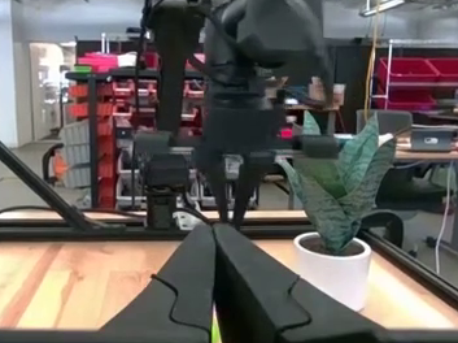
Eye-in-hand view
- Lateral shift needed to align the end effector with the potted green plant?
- right 177 mm
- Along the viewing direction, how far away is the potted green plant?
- 482 mm
